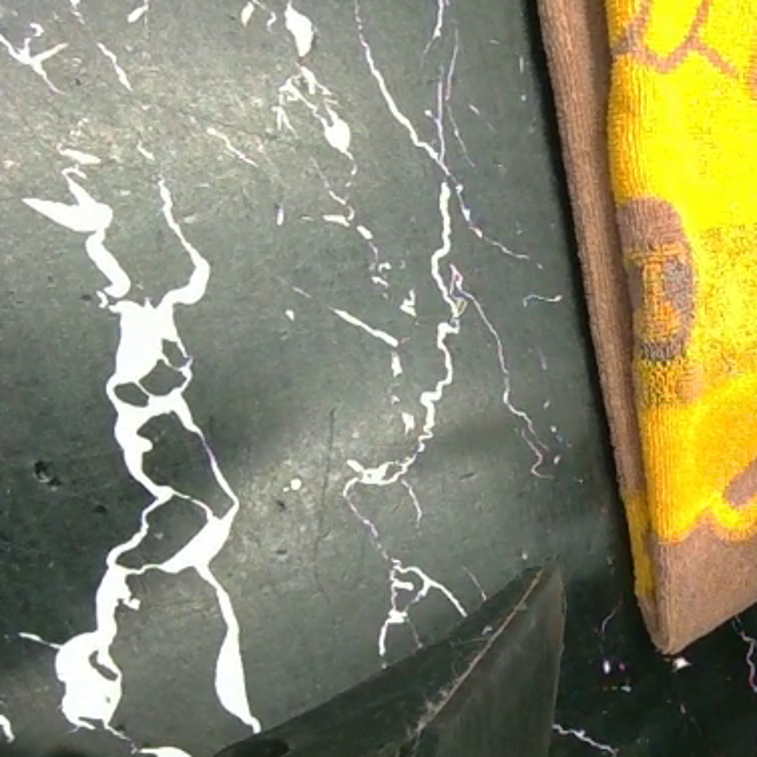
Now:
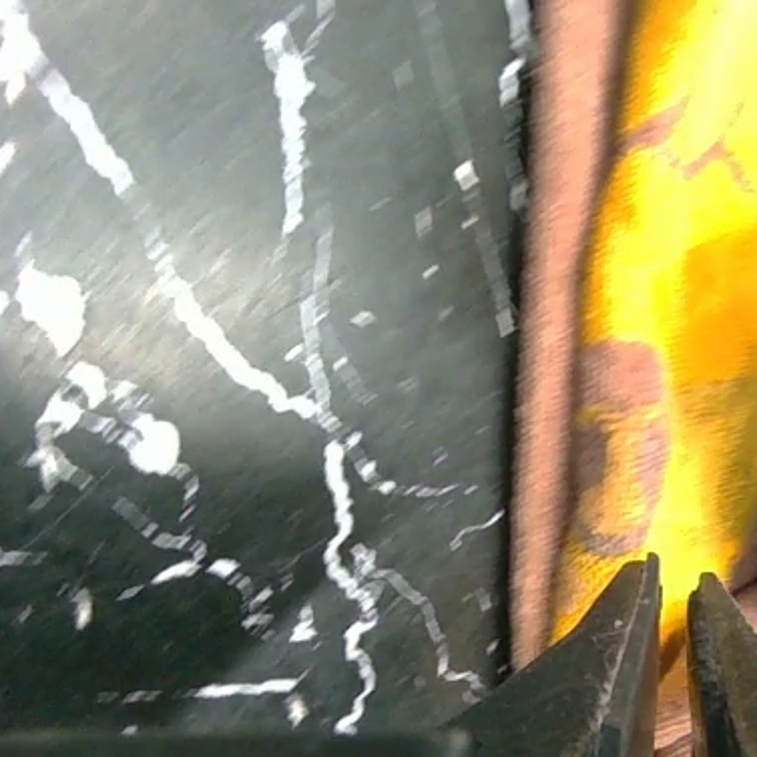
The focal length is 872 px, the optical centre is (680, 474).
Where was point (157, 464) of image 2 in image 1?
[337, 145]
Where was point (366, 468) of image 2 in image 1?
[465, 212]
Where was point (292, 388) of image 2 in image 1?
[424, 135]
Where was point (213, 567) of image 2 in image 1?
[359, 227]
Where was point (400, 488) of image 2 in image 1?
[488, 238]
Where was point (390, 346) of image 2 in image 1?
[491, 136]
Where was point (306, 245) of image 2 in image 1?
[444, 49]
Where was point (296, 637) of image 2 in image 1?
[403, 308]
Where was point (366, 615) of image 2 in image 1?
[453, 320]
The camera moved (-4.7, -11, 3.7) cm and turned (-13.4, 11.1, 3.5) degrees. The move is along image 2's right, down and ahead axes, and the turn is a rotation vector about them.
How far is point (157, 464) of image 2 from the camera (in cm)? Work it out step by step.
Same point in image 1: (337, 145)
Lens distortion: small
Corrected for the turn = (337, 145) rotated by (13.4, -11.1, -3.5) degrees = (23, -140)
Parallax in y = -140 - 464 = -604 px
Pixels from centre = -140 - 474 = -614 px
Depth = (focal length * move down - pixels from centre * move ahead) / parallax = (872 * (-11) - (-614) * 3.7) / (-604) = (-9592 - (-2271.8)) / (-604) = -7320.2 / (-604) = 12.1 cm
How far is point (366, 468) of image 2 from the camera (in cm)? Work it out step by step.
Same point in image 1: (465, 212)
Lens distortion: small
Corrected for the turn = (465, 212) rotated by (13.4, -11.1, -3.5) degrees = (211, -42)
Parallax in y = -42 - 468 = -510 px
Pixels from centre = -42 - 474 = -516 px
Depth = (focal length * move down - pixels from centre * move ahead) / parallax = (872 * (-11) - (-516) * 3.7) / (-510) = (-9592 - (-1909.2)) / (-510) = -7682.8 / (-510) = 15.1 cm
